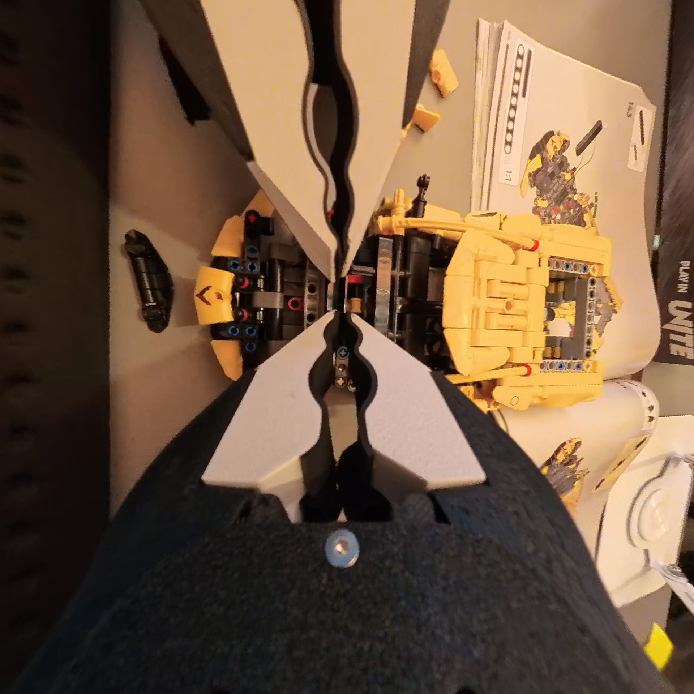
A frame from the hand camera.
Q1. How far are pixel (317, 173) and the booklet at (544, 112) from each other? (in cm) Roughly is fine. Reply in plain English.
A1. About 24 cm, straight-line.

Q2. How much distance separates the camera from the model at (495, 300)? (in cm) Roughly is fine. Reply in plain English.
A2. Close to 14 cm.

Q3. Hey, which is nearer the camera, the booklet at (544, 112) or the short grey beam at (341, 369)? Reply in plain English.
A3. The short grey beam, by the look of it.

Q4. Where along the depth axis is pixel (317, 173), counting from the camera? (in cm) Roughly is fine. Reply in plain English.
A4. Estimated at 10 cm.

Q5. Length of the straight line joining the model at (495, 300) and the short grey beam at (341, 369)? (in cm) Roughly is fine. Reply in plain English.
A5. Best guess: 8 cm.

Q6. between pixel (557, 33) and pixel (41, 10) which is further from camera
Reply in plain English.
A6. That would be pixel (557, 33).

